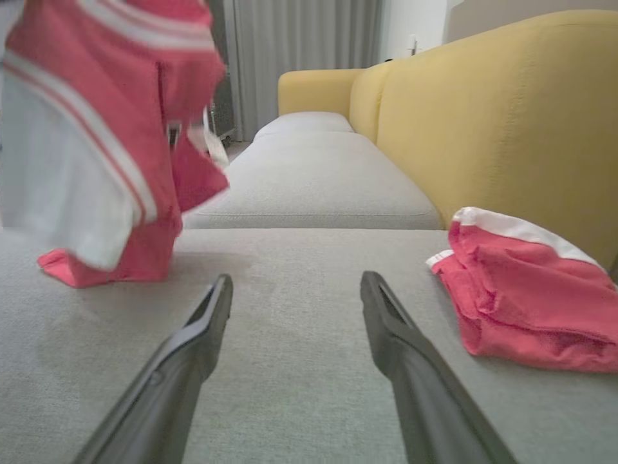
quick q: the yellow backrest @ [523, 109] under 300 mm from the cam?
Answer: No.
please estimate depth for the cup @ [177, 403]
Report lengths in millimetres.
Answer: Not in this picture.
